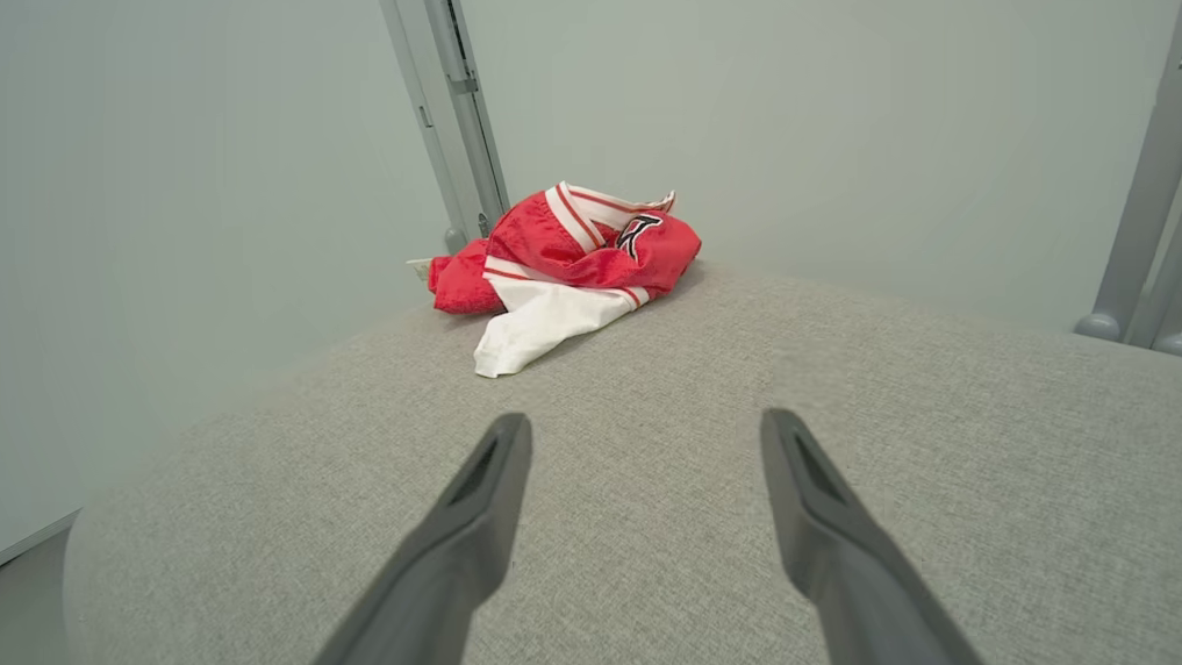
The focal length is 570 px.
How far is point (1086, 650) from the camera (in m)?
0.177
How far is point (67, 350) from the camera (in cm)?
76.1
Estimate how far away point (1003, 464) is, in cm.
24.6
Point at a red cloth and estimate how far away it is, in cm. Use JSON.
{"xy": [591, 241], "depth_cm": 41.7}
